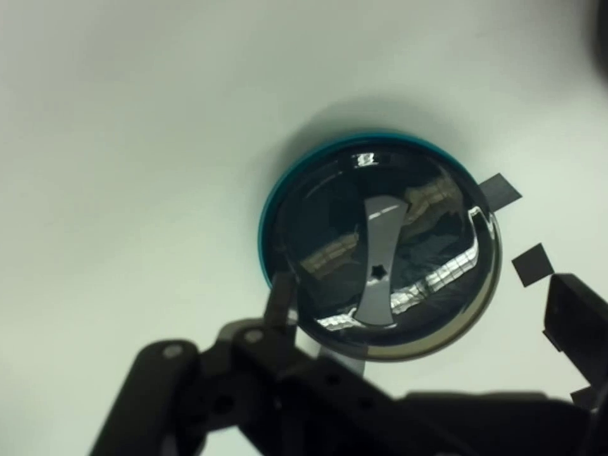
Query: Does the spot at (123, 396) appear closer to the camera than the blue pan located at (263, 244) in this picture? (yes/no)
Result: Yes
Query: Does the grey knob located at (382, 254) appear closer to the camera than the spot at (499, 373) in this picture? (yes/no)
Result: Yes
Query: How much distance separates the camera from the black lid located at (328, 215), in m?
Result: The distance between the lens and the black lid located at (328, 215) is 0.223m.
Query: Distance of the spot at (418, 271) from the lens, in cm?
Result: The distance between the lens and the spot at (418, 271) is 22.7cm.
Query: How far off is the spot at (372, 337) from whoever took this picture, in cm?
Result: The z-distance from the camera to the spot at (372, 337) is 24.2cm.
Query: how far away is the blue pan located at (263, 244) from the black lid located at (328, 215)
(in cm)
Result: In the real scene, the black lid located at (328, 215) and the blue pan located at (263, 244) are separated by 3.6cm, point to point.
